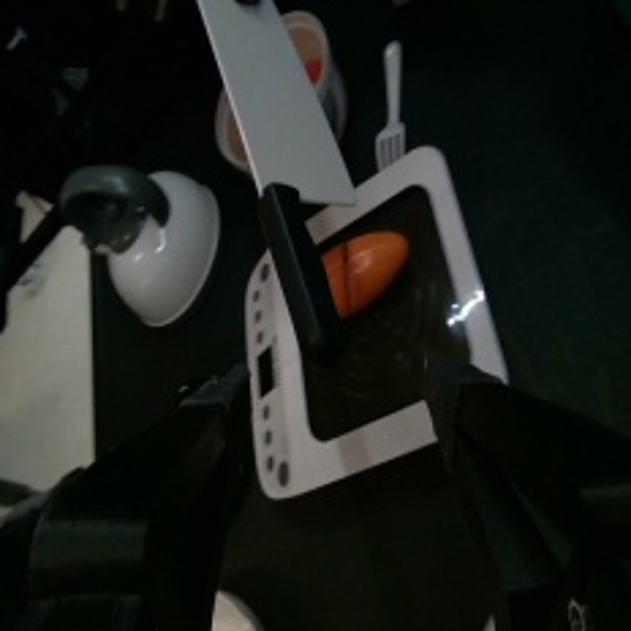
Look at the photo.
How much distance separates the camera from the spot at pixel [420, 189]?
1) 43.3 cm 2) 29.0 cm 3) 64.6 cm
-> 2) 29.0 cm
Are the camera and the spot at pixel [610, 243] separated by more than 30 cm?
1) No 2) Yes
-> 1) No
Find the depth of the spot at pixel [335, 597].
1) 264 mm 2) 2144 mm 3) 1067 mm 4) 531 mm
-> 1) 264 mm
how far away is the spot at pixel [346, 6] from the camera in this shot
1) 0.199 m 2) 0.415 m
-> 2) 0.415 m
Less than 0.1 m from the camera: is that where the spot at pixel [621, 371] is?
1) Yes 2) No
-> 2) No
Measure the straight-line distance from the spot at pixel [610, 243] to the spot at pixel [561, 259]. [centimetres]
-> 2.4 cm
